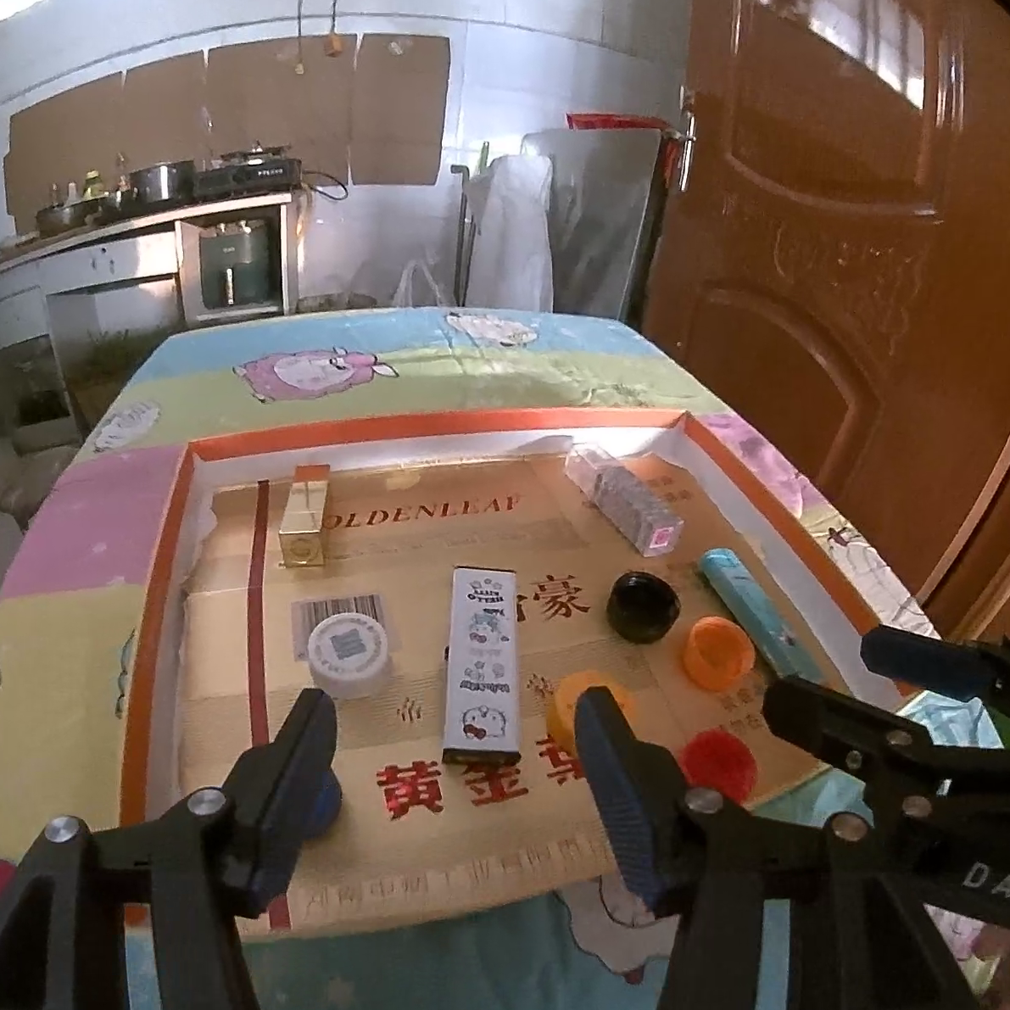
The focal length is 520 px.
How do the white cap at [349, 654] and the gold box at [304, 523] compare, which is closer to the camera?

the white cap

Could you tell me whether the white cartoon box at [482, 659] would fit into a gap 4 centimeters wide? Answer yes or no.

yes

Depth of the white cartoon box at [482, 659] from the viewer in centimeters? A rough figure will do.

18 centimeters

What's nearer the camera in this picture, the orange-rimmed tray at [159, 583] or the cartoon-print tablecloth at [67, 514]?

the orange-rimmed tray

